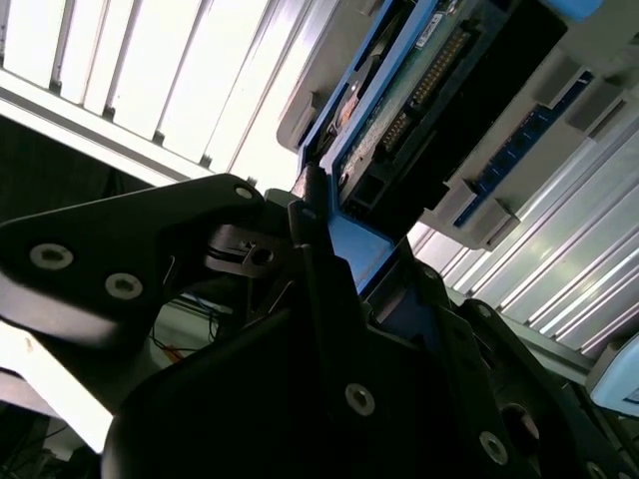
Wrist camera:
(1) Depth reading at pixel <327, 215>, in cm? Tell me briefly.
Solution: Roughly 12.6 cm from the viewpoint.
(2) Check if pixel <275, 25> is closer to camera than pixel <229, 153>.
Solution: yes
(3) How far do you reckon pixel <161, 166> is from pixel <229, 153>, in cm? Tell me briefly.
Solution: I'd say 5.9 cm.
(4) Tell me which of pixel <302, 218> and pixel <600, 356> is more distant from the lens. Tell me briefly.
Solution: Pixel <600, 356>, it's more distant.
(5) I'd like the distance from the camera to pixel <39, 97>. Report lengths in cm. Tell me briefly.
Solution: About 29.5 cm from the camera.
